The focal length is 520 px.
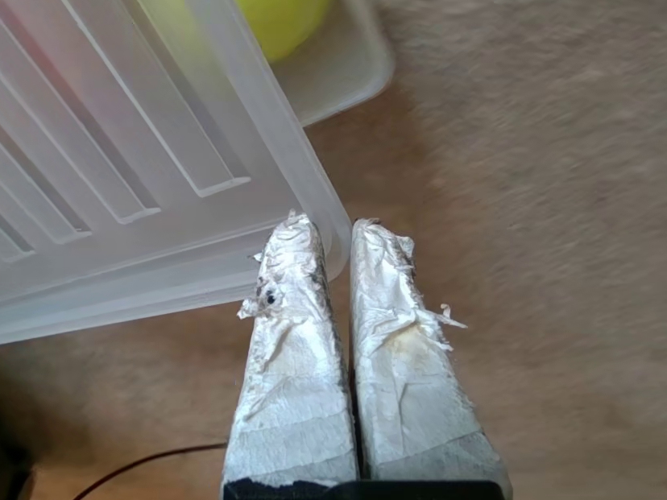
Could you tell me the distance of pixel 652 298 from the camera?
349 millimetres

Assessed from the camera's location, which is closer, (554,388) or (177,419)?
(554,388)

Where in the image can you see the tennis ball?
(275, 5)

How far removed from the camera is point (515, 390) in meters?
0.460

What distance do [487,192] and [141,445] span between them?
554 mm

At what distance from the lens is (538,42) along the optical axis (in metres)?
0.223

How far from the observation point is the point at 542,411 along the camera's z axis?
0.486m

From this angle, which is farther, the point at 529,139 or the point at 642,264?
the point at 642,264

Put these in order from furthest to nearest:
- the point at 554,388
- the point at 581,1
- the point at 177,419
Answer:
the point at 177,419 → the point at 554,388 → the point at 581,1

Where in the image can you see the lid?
(13, 175)

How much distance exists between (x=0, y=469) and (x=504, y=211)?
2.156 feet

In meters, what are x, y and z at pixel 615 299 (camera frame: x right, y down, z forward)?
(0.183, 0.033, 0.352)

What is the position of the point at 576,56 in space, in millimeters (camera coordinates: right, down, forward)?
(101, -81, 227)

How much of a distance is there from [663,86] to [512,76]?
64 millimetres

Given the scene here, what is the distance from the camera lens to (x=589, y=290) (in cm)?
34.5

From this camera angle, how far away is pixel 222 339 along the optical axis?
1.394 feet

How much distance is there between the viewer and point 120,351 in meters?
0.456

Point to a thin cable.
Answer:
(135, 463)

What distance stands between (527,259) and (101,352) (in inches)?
14.61

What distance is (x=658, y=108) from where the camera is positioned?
0.245 m
